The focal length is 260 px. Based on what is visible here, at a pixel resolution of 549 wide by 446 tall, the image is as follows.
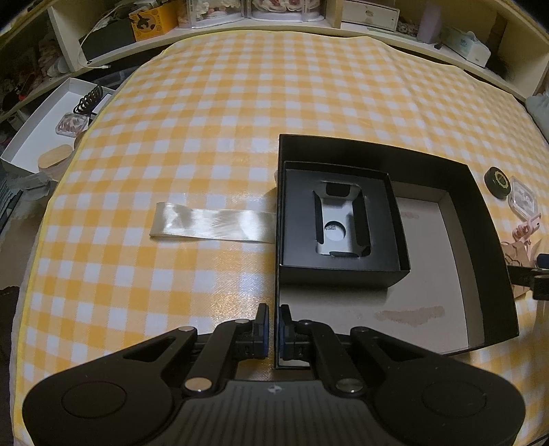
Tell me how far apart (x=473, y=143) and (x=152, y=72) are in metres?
0.57

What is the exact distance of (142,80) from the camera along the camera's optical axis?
1.076 ft

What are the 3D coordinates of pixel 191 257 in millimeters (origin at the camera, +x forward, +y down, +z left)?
(213, 7, 71)

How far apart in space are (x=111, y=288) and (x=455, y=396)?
0.802ft

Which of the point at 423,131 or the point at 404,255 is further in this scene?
the point at 423,131

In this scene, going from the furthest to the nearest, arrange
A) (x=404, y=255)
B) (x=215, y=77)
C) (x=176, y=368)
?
(x=215, y=77) > (x=404, y=255) > (x=176, y=368)

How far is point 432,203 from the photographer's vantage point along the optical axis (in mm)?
243

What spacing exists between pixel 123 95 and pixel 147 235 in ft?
0.95

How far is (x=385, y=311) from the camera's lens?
19.7cm

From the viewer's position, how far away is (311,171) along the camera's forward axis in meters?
0.21

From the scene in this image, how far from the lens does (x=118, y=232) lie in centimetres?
21.7

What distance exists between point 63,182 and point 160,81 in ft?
0.73

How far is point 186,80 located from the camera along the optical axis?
0.32 metres

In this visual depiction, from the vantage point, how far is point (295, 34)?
39.3cm

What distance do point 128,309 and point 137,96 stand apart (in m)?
0.33

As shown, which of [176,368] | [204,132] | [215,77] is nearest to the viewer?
[176,368]

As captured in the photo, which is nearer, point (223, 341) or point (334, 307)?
point (223, 341)

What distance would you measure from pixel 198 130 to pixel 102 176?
0.421ft

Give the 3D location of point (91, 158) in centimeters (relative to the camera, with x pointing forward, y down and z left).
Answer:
(25.1, -11.8, 23.4)

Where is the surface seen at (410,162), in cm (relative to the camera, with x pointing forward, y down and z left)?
(20.4, -8.2, -12.8)

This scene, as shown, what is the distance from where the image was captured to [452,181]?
0.21 meters

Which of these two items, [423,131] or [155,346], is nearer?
[155,346]

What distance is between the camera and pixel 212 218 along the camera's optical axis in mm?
227
